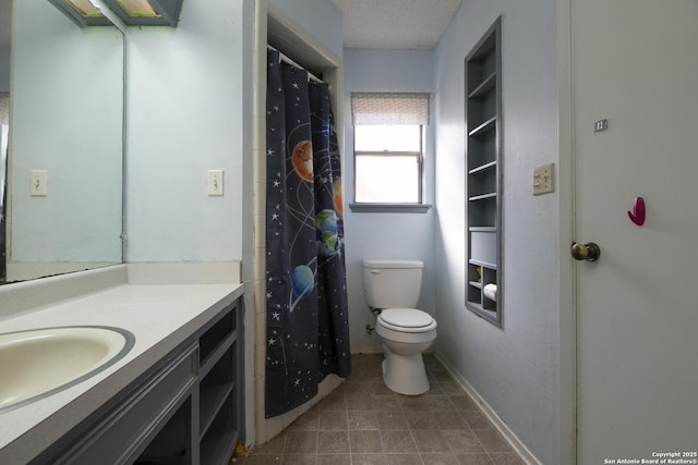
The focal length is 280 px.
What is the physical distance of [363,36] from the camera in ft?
7.13

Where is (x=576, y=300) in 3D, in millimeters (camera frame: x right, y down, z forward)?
(760, 226, 922)

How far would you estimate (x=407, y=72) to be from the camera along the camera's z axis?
2324 millimetres

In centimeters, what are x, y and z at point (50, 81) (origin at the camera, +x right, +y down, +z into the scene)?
(-105, -53, 97)

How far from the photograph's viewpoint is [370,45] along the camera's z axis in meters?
2.27

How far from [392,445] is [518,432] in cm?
58

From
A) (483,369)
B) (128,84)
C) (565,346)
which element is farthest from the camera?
(483,369)

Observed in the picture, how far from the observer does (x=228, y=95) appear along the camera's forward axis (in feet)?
4.09

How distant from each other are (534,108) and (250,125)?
125 cm

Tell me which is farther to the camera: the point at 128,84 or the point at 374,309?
the point at 374,309

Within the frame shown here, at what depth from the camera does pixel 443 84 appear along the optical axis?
6.96 feet

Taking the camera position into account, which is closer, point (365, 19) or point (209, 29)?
point (209, 29)

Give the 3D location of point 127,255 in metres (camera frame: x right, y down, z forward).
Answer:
(-0.99, 0.10, 1.23)

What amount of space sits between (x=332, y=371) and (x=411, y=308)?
74 cm

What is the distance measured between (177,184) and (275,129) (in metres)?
0.53

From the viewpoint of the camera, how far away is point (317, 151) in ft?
5.64

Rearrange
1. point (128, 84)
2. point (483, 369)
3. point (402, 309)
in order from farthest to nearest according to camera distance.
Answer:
point (402, 309) > point (483, 369) > point (128, 84)

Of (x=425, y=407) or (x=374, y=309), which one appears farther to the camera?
(x=374, y=309)

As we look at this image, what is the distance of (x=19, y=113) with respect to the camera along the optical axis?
2.81 feet

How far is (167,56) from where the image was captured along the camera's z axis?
48.8 inches

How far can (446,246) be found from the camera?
82.1 inches

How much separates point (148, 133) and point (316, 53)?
3.53 feet

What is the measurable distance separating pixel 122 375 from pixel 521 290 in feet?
4.63
